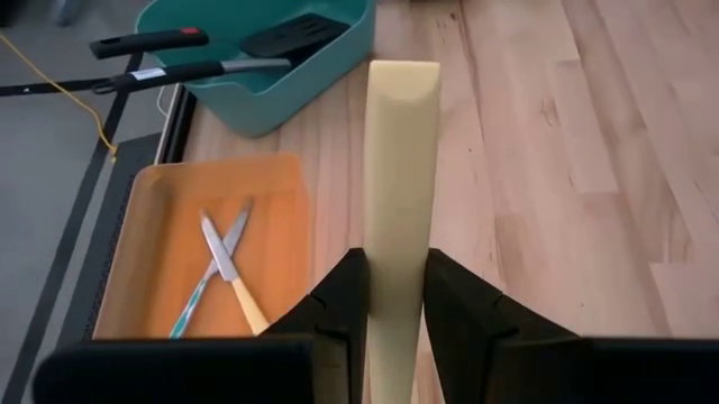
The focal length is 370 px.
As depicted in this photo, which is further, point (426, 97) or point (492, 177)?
point (492, 177)

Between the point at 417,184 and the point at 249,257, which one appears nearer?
the point at 417,184

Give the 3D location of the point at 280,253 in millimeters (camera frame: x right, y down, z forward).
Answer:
(-92, 54, 410)

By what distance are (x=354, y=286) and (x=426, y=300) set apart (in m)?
0.02

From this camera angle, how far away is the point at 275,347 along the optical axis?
3.6cm

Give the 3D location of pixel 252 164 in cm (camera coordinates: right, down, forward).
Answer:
(-12.0, -4.5, 39.6)

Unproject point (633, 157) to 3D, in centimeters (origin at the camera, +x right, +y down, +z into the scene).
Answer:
(30.4, -5.4, 40.4)

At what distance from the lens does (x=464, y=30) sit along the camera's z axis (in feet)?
1.69

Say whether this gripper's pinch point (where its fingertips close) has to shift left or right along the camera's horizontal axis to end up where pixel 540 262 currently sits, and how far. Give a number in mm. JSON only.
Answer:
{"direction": "right", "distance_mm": 172}

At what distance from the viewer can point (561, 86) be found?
455mm

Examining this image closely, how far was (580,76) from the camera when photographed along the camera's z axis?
1.501 ft

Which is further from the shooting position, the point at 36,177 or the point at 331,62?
the point at 36,177

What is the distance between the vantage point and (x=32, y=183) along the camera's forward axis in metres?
1.63

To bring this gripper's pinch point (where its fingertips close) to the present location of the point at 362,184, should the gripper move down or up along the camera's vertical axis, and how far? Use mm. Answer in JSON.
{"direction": "up", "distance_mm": 44}

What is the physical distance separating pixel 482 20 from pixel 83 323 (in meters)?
0.78

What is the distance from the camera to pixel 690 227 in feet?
1.20

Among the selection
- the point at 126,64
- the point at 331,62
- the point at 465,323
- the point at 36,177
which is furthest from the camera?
the point at 126,64

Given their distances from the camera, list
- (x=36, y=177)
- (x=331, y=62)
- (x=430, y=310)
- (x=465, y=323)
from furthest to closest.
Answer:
(x=36, y=177) → (x=331, y=62) → (x=430, y=310) → (x=465, y=323)

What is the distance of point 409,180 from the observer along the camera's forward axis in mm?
93

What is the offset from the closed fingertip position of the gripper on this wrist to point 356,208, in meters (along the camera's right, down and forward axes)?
(-0.017, -0.016, 0.313)

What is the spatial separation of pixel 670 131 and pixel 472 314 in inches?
19.29

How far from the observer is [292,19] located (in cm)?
55.2

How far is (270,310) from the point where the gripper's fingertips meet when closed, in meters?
0.31

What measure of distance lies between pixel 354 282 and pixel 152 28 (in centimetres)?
49.5

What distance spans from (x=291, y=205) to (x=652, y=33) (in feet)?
1.70

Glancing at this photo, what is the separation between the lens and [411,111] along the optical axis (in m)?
0.09

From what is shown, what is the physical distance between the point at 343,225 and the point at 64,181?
177.4 cm
